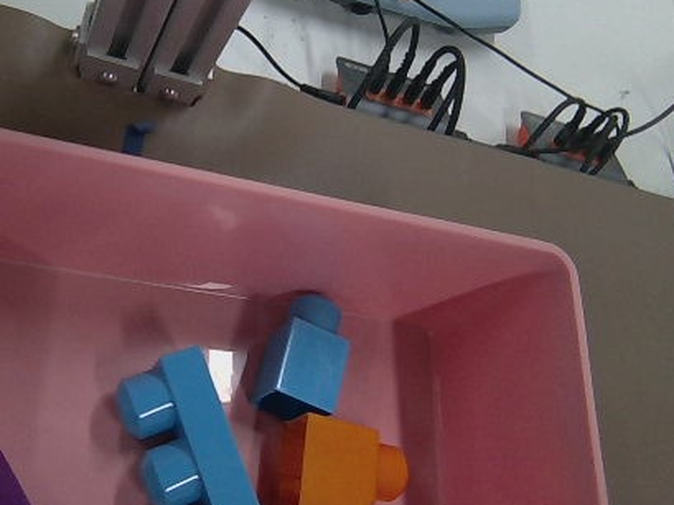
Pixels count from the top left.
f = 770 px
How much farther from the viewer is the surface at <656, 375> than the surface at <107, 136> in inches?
around 4.8 inches
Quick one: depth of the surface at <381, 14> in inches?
around 24.9 inches
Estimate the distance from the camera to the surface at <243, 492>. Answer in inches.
around 12.5 inches
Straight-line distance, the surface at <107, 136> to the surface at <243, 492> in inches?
around 7.5 inches
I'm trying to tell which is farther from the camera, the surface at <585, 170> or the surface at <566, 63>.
the surface at <566, 63>
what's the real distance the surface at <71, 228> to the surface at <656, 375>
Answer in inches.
around 14.9 inches
